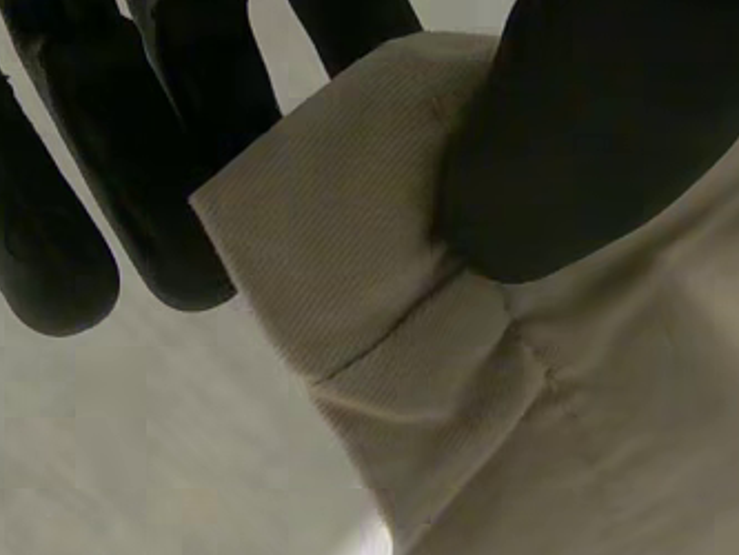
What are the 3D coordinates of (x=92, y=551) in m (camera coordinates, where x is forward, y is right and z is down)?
(0.687, -0.227, 0.225)

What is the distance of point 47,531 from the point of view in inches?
26.63

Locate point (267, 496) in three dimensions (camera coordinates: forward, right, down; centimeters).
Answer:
(74.5, -8.9, 19.0)

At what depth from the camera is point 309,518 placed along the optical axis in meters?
0.756

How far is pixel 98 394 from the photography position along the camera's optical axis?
27.72 inches

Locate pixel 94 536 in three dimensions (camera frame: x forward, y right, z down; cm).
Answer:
(68.9, -22.6, 21.3)

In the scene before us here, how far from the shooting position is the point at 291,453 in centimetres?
75.7

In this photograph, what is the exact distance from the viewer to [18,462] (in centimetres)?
67.4

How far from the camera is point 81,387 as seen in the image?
0.699m

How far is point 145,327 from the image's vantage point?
724 millimetres

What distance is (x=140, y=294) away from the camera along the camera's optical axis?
726mm

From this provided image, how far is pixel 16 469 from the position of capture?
0.673m
